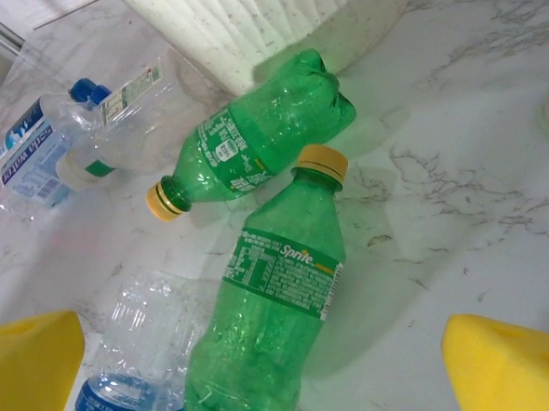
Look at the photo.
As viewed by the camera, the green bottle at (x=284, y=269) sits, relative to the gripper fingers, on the right.
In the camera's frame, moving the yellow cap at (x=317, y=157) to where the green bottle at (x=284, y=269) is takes 2 cm to the left, 6 cm down and 3 cm back.
